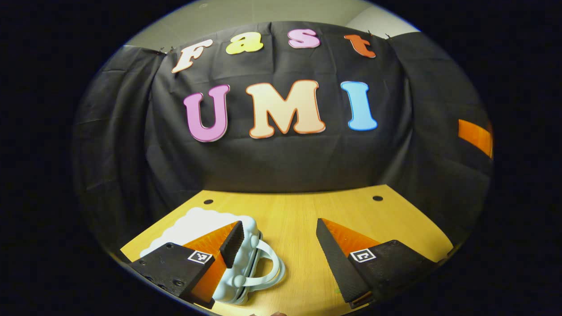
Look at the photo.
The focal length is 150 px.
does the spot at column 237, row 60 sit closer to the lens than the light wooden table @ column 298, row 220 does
no

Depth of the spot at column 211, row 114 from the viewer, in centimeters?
60.7 centimeters

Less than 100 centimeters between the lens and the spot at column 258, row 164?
yes

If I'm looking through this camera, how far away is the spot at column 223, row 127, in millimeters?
608 millimeters

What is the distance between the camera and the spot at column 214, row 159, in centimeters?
67.1 centimeters

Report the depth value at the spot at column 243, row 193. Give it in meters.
0.688 meters

